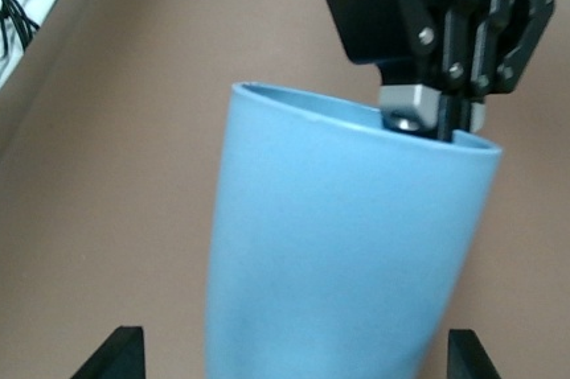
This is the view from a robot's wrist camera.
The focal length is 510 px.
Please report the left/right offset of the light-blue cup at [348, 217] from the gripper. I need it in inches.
Right by 0.6 inches
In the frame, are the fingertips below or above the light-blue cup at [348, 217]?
Below
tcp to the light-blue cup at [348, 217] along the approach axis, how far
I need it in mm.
18 millimeters
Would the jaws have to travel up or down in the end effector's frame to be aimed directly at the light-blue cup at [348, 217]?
Up
